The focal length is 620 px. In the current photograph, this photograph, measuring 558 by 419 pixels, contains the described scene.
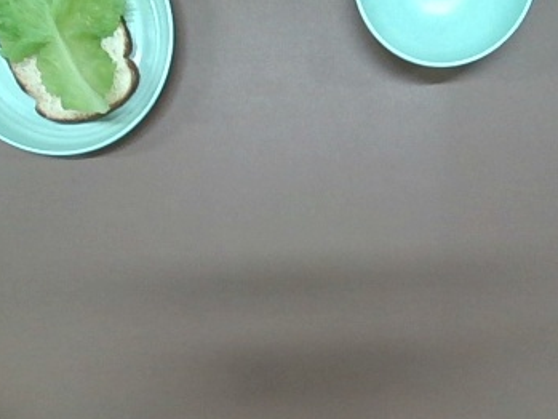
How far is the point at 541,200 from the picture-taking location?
525mm

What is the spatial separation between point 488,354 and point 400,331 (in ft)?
0.270

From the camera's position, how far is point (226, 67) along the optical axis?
0.536 metres

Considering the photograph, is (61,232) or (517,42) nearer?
(517,42)

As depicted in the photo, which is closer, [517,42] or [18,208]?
[517,42]

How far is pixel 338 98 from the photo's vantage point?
0.531 m

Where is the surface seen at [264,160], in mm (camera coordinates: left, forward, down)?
(12, 541, -41)

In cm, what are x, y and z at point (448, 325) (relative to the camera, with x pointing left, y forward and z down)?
(-15.2, 54.2, 10.4)

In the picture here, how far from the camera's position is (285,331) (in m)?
0.554

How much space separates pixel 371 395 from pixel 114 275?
25.8 cm

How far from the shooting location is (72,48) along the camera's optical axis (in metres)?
0.508

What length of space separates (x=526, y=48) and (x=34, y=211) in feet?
1.464

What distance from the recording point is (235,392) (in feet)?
1.849

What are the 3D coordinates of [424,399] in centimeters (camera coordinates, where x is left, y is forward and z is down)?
(-13.3, 55.0, 17.3)

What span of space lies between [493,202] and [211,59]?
0.881ft

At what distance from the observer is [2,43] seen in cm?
52.5

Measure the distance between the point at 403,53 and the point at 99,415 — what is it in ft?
1.378

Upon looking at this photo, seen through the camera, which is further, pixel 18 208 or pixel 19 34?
pixel 18 208

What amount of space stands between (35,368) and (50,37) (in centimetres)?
29.6

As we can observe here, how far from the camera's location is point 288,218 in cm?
54.4

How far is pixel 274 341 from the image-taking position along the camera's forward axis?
1.823ft
